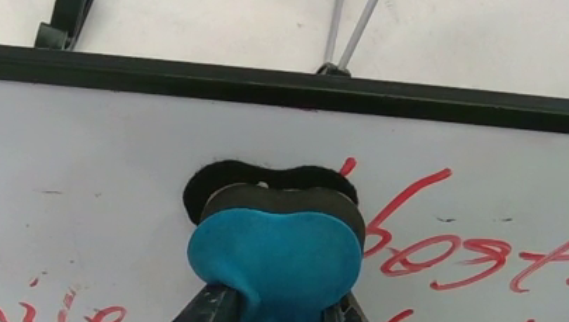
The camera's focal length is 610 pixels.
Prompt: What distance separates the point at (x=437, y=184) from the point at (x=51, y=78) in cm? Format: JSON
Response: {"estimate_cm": 8.0}

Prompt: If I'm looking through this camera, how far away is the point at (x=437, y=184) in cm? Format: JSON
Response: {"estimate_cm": 12.8}

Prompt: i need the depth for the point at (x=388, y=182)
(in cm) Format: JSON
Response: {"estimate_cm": 12.8}

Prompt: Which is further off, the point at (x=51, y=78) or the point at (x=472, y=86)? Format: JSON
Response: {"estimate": "point at (x=472, y=86)"}

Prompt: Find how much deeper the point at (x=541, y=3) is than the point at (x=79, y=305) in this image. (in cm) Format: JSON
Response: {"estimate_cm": 33.2}

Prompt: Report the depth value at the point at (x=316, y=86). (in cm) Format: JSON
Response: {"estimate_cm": 11.9}

